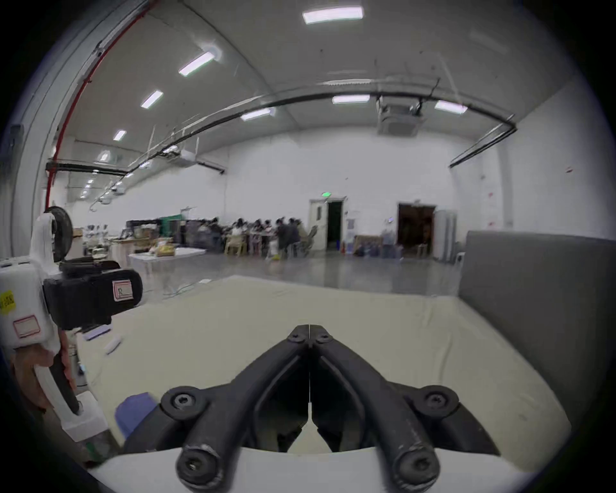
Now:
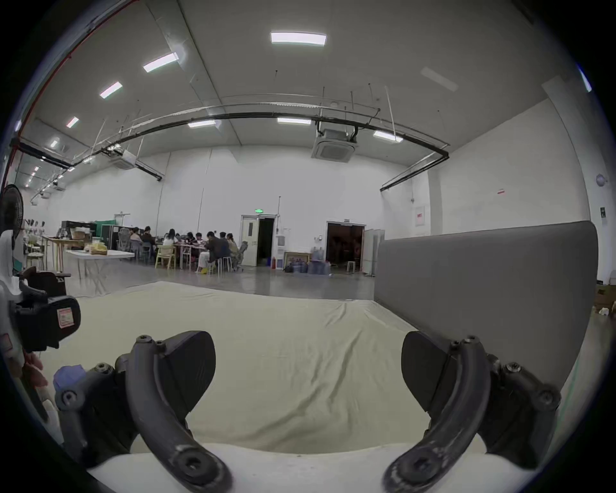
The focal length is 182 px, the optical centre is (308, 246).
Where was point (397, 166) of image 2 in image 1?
[465, 140]
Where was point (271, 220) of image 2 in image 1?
[340, 203]
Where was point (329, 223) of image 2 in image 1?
[400, 205]
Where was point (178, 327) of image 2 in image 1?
[258, 335]
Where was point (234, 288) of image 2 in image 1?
[305, 275]
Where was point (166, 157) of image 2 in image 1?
[226, 150]
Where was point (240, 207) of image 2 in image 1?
[307, 191]
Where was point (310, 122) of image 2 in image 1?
[368, 99]
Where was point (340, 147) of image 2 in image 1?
[406, 123]
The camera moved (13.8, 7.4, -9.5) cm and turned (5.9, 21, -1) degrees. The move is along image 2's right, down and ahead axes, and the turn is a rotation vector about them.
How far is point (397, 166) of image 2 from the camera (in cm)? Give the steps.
Same point in image 1: (465, 140)
Lens distortion: too large to triangulate
Estimated depth ≈ 780.6 cm
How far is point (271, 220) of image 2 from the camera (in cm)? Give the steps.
Same point in image 1: (340, 203)
Lens distortion: small
Without the rotation = (340, 203) rotated by (-5.9, -21, 1) degrees = (273, 222)
Parallax in x = 273 - 271 = 2 px, too small to triangulate
Estimated depth ≈ 739.3 cm
